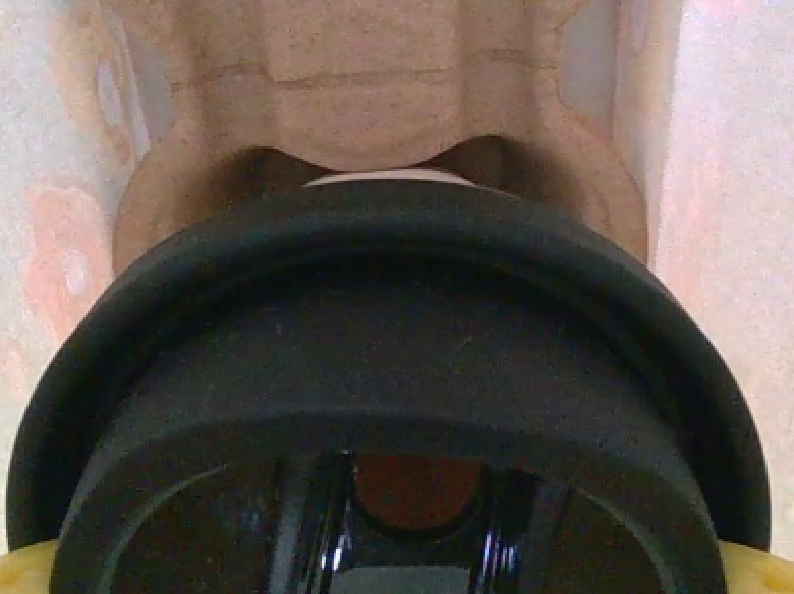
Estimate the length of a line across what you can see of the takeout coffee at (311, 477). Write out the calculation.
True size ≈ 8.1 cm
Edges: (9, 477), (764, 477)
Size in the image = 764 − 9 = 755 px
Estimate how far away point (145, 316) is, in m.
0.076
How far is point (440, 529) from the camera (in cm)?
7.7
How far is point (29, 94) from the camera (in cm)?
15.6
